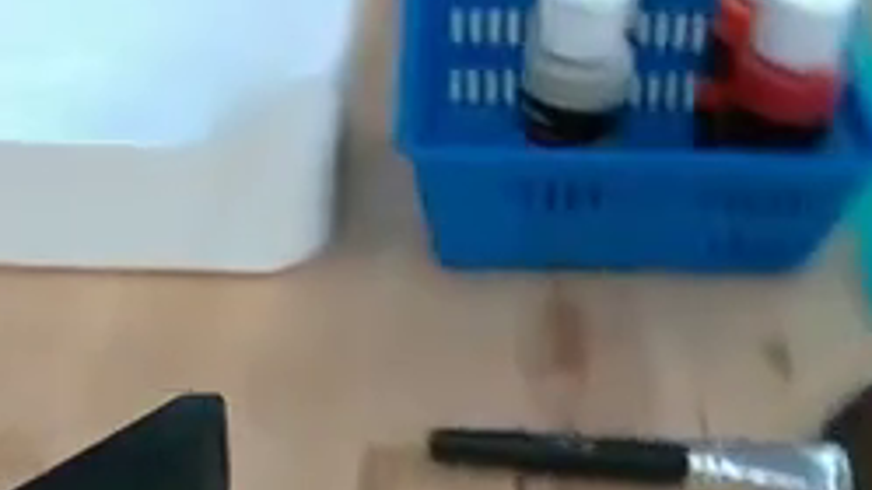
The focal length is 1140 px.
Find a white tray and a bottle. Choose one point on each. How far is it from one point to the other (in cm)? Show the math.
White tray: at (43, 96), depth ≈ 44.5 cm
Bottle: at (576, 92), depth ≈ 34.0 cm
Offset across the image ≈ 19.8 cm
Depth offset = 44.5 − 34.0 = 10.5 cm
Total distance = √(offset across the image² + depth offset²) = √(19.8² + 10.5²) = 22.4 cm
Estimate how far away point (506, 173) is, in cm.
34.7
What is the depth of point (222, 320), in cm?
36.4
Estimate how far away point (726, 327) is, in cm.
36.9
